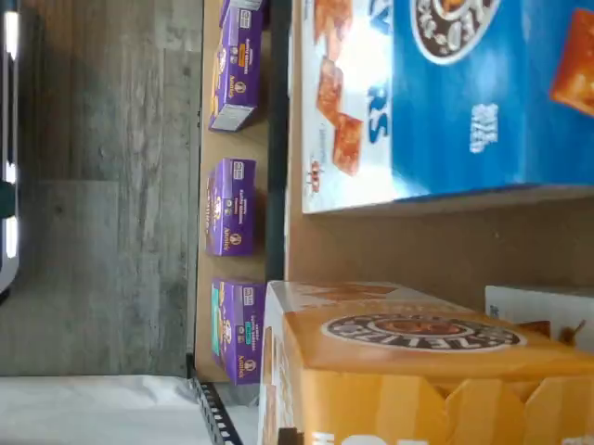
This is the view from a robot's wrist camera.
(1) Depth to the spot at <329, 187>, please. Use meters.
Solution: 0.292 meters
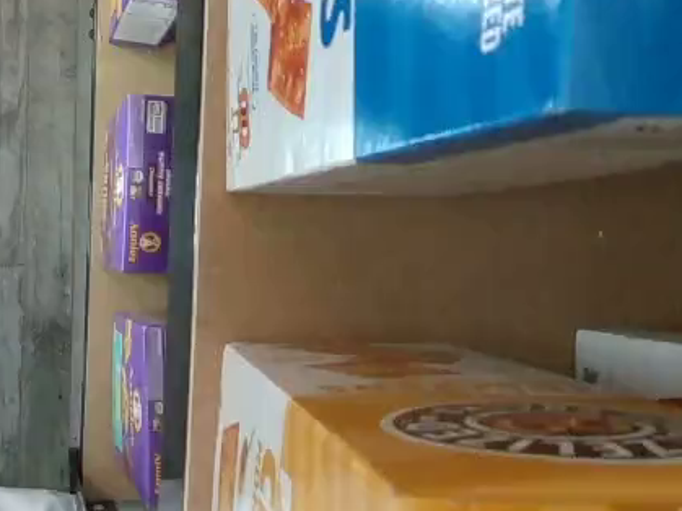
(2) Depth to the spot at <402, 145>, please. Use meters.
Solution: 0.165 meters
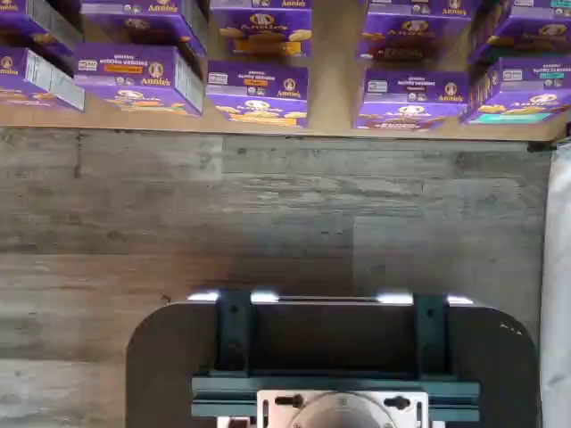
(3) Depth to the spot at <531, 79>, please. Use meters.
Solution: 0.718 meters
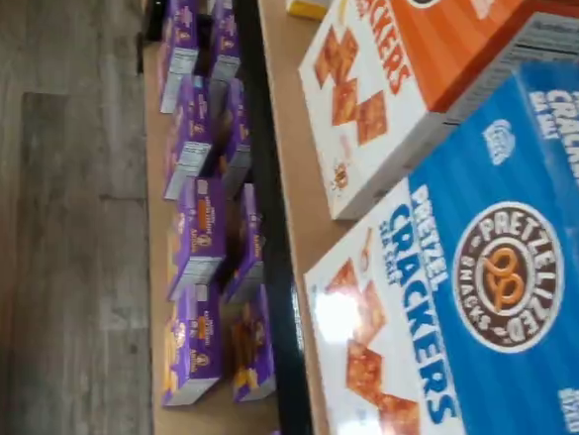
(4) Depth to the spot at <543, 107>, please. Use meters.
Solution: 0.220 meters
